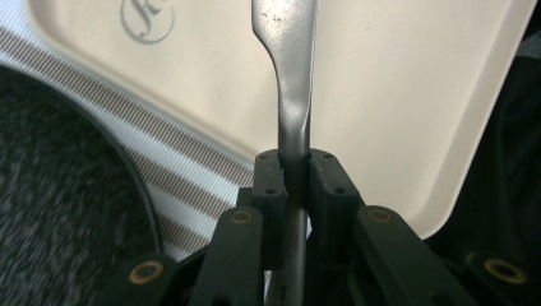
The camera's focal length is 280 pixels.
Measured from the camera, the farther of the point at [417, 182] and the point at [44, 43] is the point at [417, 182].
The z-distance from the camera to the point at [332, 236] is 3.0 inches.
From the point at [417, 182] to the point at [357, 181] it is 1.7 inches.
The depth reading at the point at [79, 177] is 5.2 inches.
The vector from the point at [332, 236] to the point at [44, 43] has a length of 7.0 inches.
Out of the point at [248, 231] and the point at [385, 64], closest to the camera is the point at [248, 231].
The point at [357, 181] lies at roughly 6.8 inches from the camera.
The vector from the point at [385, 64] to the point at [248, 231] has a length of 6.5 inches.
